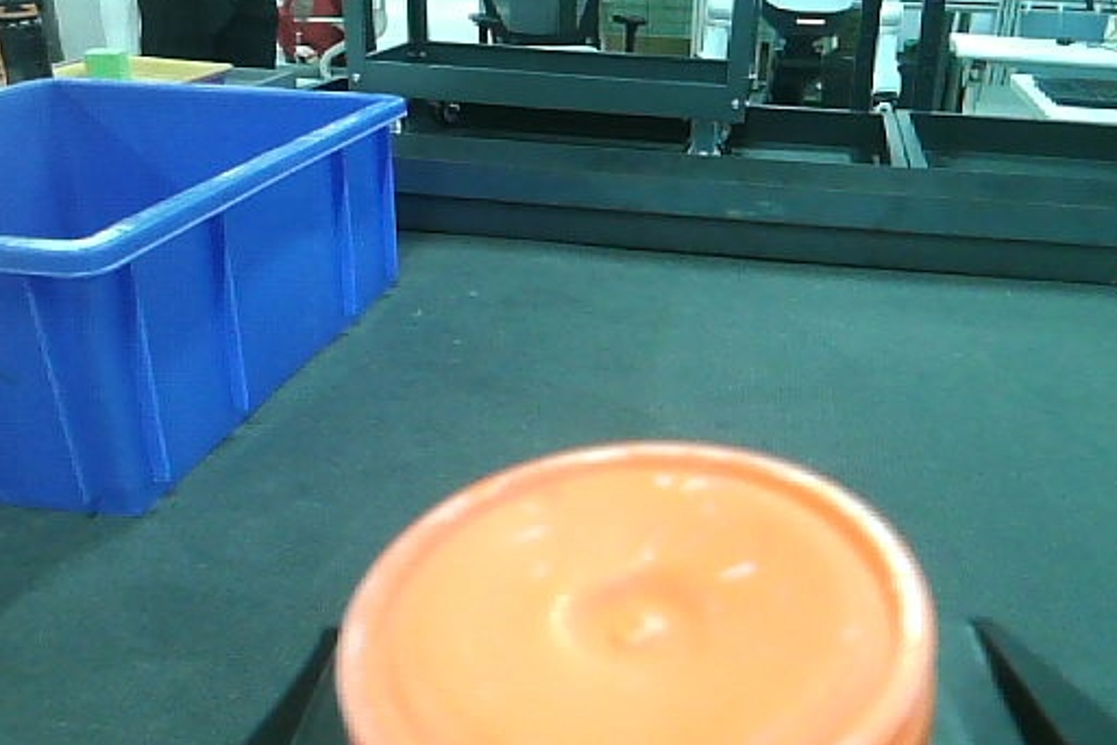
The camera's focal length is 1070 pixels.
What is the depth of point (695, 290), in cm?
102.4
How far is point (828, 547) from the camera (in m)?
0.092
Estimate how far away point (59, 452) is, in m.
0.616
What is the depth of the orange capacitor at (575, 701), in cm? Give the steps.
Physical size ≈ 4.5 cm
Opposite edges: (338, 701), (933, 701)
Apparent size = 933 - 338 = 595 px
Distance from the camera = focal length * physical size / apparent size = 1070 * 4.5 / 595 = 8.1 cm
